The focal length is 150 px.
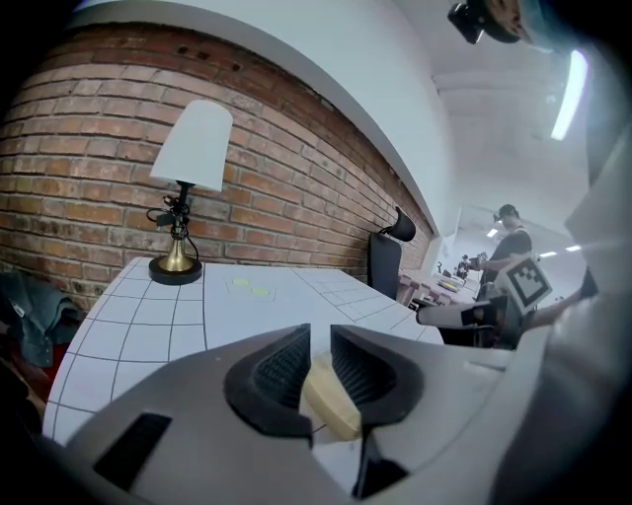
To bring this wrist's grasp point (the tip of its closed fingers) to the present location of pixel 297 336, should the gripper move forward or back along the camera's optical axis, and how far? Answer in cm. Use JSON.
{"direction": "back", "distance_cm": 1.9}

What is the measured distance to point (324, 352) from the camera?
0.225 m

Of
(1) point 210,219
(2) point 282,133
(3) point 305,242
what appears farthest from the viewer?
(3) point 305,242

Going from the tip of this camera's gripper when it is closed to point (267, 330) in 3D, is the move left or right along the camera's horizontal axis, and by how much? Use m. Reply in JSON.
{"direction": "left", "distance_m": 0.098}

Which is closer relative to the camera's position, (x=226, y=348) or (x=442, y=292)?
(x=226, y=348)

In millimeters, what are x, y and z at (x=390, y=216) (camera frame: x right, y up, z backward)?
(539, 271, -1032)

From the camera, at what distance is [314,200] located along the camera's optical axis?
59.3 cm

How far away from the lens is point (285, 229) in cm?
55.6

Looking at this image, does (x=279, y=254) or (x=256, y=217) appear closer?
(x=256, y=217)

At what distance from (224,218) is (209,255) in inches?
5.09

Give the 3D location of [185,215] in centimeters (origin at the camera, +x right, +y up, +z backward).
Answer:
(-30.0, 8.4, -26.6)

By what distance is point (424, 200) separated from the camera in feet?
3.507

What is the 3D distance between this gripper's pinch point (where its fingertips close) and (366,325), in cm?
27.9

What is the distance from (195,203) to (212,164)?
0.186 m

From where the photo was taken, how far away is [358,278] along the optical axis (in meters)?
1.013

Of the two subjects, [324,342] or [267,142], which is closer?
[324,342]

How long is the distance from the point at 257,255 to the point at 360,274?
28.74 inches

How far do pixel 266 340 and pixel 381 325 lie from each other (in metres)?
0.355

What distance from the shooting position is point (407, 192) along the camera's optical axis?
1107 millimetres

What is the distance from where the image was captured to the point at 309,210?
59.6 cm

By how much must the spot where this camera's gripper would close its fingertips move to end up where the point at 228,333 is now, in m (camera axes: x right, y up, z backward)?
(-0.151, -0.076, -0.089)

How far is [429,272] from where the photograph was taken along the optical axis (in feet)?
7.209

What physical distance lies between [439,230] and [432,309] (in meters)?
2.403

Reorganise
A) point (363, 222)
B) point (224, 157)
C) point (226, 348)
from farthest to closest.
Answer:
point (363, 222) → point (224, 157) → point (226, 348)

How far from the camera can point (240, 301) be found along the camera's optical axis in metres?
0.290

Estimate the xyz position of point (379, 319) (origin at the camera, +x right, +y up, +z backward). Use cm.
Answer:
(17.1, -18.5, -37.8)

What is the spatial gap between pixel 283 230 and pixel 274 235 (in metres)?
0.043
